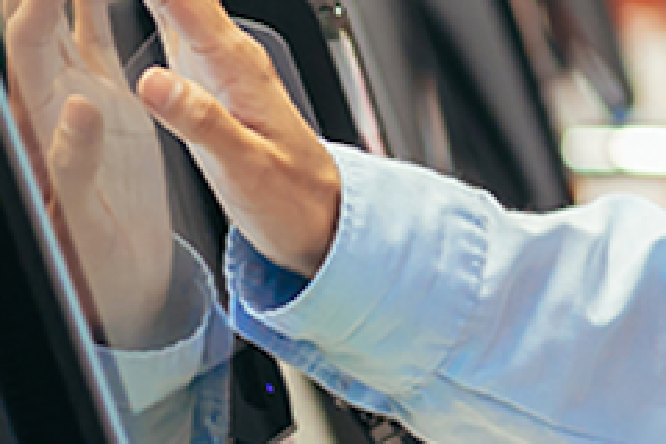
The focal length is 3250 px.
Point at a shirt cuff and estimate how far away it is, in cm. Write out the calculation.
Position in the image: (373, 284)
Opposite edges: (287, 359), (473, 190)
Size in the image = √((473 - 287)² + (359 - 190)²) = 251 px
Physical size ≈ 10.8 cm
Depth = focal length · physical size / size in the image = 3250 · 10.8 / 251 = 139.8 cm
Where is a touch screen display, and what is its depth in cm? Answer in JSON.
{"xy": [84, 109], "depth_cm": 126.1}
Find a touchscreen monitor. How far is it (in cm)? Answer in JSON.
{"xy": [34, 84], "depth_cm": 123.8}
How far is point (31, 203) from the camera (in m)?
1.209
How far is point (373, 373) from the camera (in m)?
1.418
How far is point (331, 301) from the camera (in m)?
1.368
